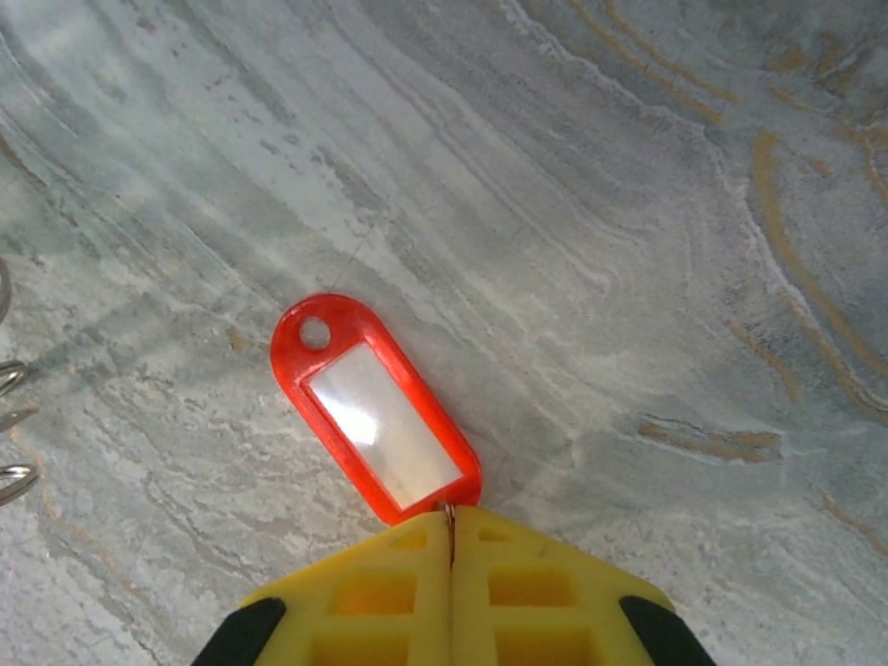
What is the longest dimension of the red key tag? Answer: 1.7 inches
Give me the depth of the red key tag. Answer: 3.8 inches
